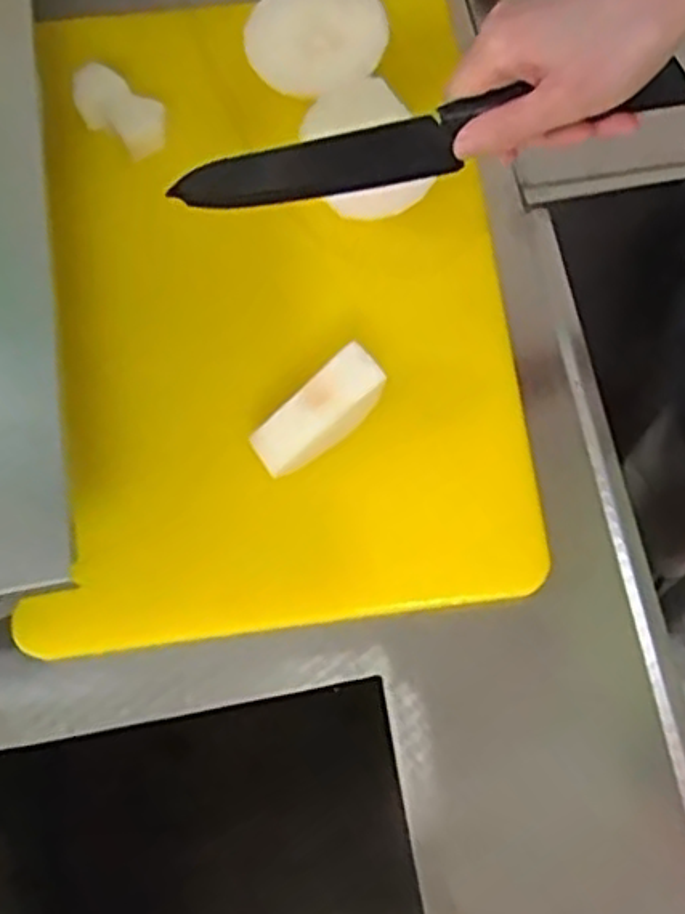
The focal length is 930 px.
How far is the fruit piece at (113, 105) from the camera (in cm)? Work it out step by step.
Endpoints: (72, 78), (165, 142)
True size ≈ 7.7 cm
Size in the image = √((165 - 72)² + (142 - 78)²) = 113 px
Distance = focal length × true size / size in the image = 930 × 7.7 / 113 = 63.4 cm
